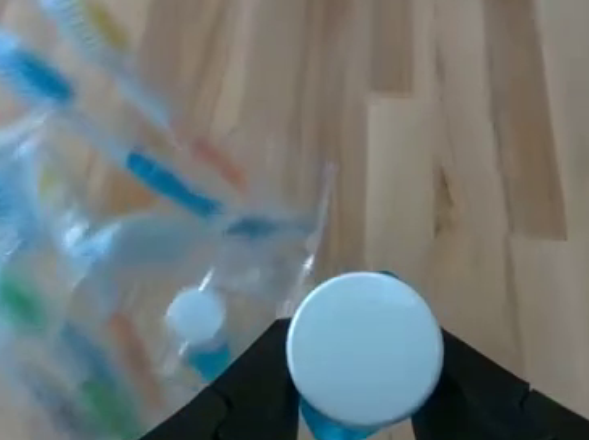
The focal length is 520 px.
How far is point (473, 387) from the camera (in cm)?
7.5
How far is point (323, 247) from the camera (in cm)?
32.2
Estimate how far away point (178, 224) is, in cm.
32.2
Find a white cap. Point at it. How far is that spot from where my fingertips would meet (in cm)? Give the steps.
Where the fingertips would meet: at (353, 353), depth ≈ 11.0 cm
White cap: at (362, 352), depth ≈ 7.5 cm
Ahead = object depth - fingertip depth = 7.5 - 11.0 = -3.5 cm
Right of the fingertips ≈ -0.2 cm
Down from the fingertips ≈ -0.6 cm
Straight-line distance = √(ahead² + right² + down²) = √((-3.5)² + (-0.2)² + (-0.6)²) = 3.6 cm
